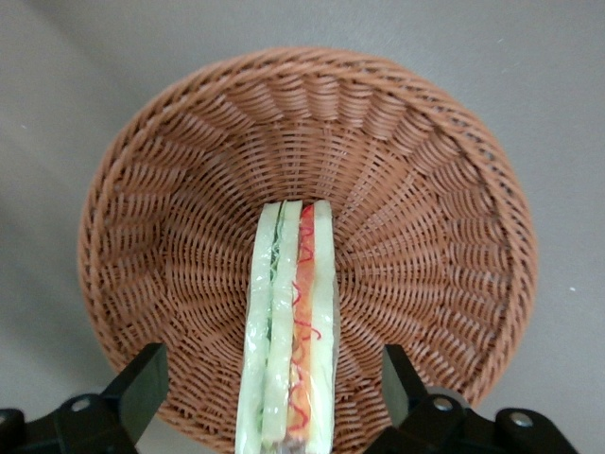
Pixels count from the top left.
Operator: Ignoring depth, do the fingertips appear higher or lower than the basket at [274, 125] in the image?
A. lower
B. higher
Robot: A
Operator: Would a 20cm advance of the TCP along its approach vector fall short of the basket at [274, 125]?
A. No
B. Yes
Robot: A
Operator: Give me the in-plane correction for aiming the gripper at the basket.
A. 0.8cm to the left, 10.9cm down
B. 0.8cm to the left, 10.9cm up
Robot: B
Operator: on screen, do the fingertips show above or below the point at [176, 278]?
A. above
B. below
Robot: B
